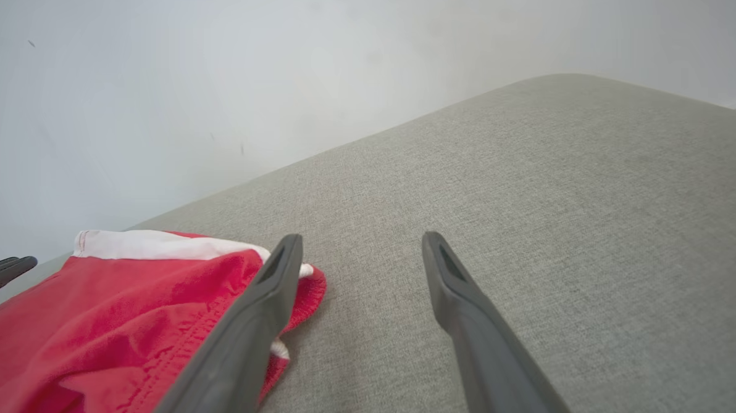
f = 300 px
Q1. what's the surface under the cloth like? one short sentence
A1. It's a grey, fabric-like surface.

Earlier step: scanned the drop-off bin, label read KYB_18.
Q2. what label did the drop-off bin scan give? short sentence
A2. The drop-off bin's label read KYB_18.

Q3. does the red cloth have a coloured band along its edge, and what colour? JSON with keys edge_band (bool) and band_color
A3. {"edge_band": true, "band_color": "white"}

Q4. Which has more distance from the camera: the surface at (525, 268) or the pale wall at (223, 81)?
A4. the pale wall at (223, 81)

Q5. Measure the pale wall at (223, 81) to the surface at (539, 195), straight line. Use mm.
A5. about 499 millimetres

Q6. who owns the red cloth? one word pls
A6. Unknown

